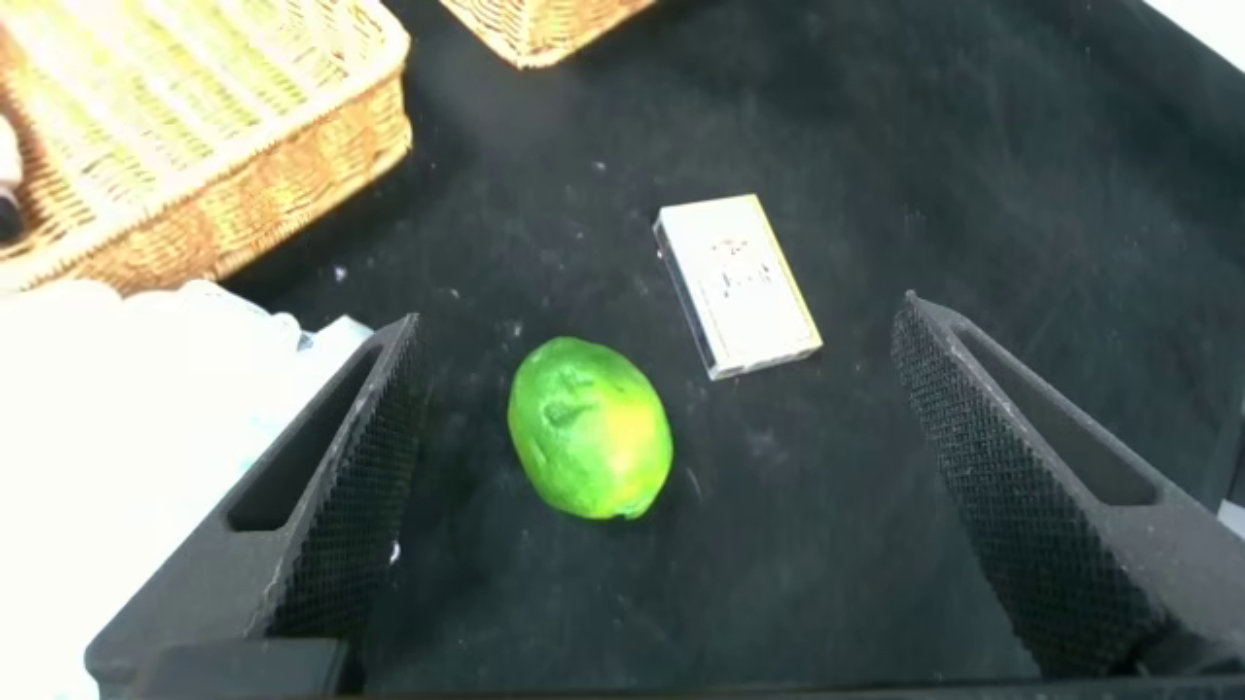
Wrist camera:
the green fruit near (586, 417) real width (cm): 6
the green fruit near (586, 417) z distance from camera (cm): 25
